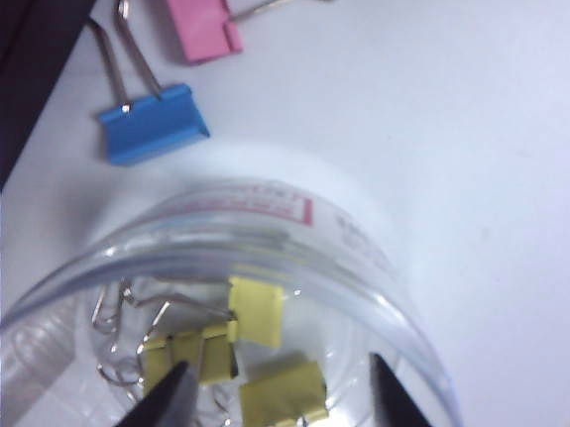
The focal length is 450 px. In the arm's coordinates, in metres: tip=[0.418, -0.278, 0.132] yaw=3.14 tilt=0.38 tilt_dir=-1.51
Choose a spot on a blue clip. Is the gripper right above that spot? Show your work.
Blue clip: pixel (155, 125)
Spot straight below the gripper: (298, 298)
Gap right in the picture ~ -0.038 m
Gap up in the picture ~ 0.051 m
Picture right, in the arm's axes = (cos(yaw), sin(yaw)) = (cos(3.14), sin(3.14)) = (-1.000, 0.002)
Picture up, in the arm's axes = (-sin(yaw), cos(yaw)) = (-0.002, -1.000)
Move = gap right * picture right + gap up * picture up = -0.038 * (-1.000, 0.002) + 0.051 * (-0.002, -1.000) = (0.038, -0.051) m
Target = tip + move = (0.418, -0.278) + (0.038, -0.051) = (0.456, -0.329) m
Distance to move = sqrt(0.038**2 + (-0.051)**2) = 0.064 m
Lined up (within 0.02 m)? 0.064 >= 0.02, so no
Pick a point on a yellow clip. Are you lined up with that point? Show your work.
Yellow clip: pixel (285, 394)
Spot straight below the gripper: (298, 298)
Gap right in the picture ~ -0.003 m
Gap up in the picture ~ -0.028 m
Picture right, in the arm's axes = (cos(yaw), sin(yaw)) = (cos(3.14), sin(3.14)) = (-1.000, 0.002)
Picture up, in the arm's axes = (-sin(yaw), cos(yaw)) = (-0.002, -1.000)
Move = gap right * picture right + gap up * picture up = -0.003 * (-1.000, 0.002) + (-0.028) * (-0.002, -1.000) = (0.003, 0.028) m
Target = tip + move = (0.418, -0.278) + (0.003, 0.028) = (0.421, -0.250) m
Distance to move = sqrt(0.003**2 + 0.028**2) = 0.028 m
Lined up (within 0.02 m)? 0.028 >= 0.02, so no
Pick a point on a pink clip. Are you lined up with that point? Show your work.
Pink clip: pixel (203, 8)
Spot straight below the gripper: (298, 298)
Gap right in the picture ~ -0.024 m
Gap up in the picture ~ 0.080 m
Picture right, in the arm's axes = (cos(yaw), sin(yaw)) = (cos(3.14), sin(3.14)) = (-1.000, 0.002)
Picture up, in the arm's axes = (-sin(yaw), cos(yaw)) = (-0.002, -1.000)
Move = gap right * picture right + gap up * picture up = -0.024 * (-1.000, 0.002) + 0.080 * (-0.002, -1.000) = (0.024, -0.080) m
Target = tip + move = (0.418, -0.278) + (0.024, -0.080) = (0.442, -0.358) m
Distance to move = sqrt(0.024**2 + (-0.080)**2) = 0.084 m
Lined up (within 0.02 m)? 0.084 >= 0.02, so no
